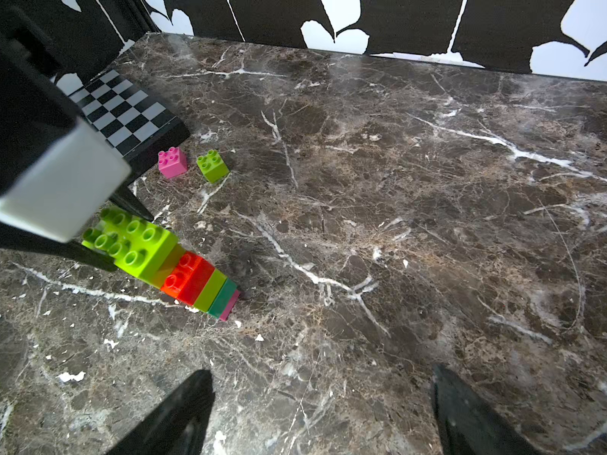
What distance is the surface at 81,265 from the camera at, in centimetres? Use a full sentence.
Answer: From where the picture was taken, the surface at 81,265 is about 35.1 centimetres away.
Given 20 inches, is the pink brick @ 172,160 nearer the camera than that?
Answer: Yes
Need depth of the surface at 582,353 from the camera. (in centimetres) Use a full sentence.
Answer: In camera coordinates, the surface at 582,353 has a depth of 19.0 centimetres.
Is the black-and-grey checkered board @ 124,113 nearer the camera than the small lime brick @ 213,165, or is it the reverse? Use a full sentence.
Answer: Of the black-and-grey checkered board @ 124,113 and the small lime brick @ 213,165, the camera is closer to the small lime brick.
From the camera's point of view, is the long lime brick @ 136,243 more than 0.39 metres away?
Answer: No
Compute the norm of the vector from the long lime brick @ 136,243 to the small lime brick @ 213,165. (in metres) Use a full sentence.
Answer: The direct distance between the long lime brick @ 136,243 and the small lime brick @ 213,165 works out to 0.211 metres.
